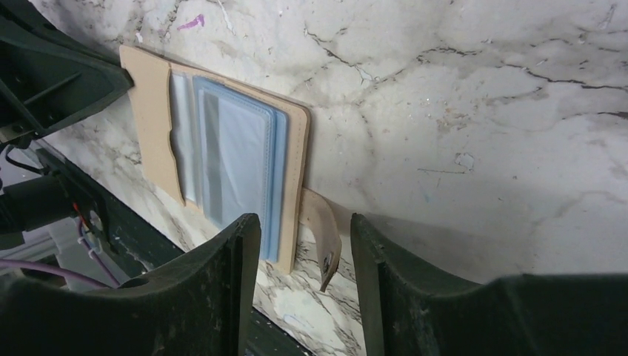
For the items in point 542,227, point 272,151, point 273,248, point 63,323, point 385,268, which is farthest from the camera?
point 273,248

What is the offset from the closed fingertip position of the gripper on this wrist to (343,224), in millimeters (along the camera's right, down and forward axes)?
(19, 3, 8)

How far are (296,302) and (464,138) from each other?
148 mm

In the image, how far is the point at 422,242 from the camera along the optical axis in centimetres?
13.4

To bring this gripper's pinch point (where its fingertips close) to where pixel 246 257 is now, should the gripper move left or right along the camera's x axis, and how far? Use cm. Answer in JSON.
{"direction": "left", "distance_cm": 2.0}

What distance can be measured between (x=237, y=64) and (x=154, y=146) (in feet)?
0.376

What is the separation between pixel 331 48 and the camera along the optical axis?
0.128 metres

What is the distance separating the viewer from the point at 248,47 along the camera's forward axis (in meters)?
0.155

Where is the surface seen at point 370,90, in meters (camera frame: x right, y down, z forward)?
(0.021, -0.034, 0.124)

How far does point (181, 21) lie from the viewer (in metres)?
0.178

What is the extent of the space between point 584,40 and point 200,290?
116 mm

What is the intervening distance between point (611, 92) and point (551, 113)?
0.013m

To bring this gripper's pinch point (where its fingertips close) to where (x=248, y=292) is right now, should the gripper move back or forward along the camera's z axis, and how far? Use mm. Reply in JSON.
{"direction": "back", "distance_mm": 28}

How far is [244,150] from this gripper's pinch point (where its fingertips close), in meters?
0.054

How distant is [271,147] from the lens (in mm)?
159

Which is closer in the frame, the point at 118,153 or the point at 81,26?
the point at 81,26

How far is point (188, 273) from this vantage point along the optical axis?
7.9 cm

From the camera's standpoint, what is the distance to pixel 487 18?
9.4cm

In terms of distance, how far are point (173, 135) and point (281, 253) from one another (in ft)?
0.372

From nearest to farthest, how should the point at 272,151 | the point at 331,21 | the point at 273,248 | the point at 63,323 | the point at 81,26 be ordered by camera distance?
1. the point at 63,323
2. the point at 331,21
3. the point at 272,151
4. the point at 273,248
5. the point at 81,26

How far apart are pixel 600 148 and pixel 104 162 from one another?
0.391 metres

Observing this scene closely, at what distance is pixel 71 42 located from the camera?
22.6 centimetres

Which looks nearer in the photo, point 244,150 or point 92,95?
point 244,150

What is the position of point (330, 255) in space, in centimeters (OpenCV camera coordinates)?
(0.7, 3.6, 15.3)

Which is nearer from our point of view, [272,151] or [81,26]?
[272,151]

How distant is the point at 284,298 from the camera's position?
0.213m

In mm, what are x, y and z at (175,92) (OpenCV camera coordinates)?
(-89, -55, 202)
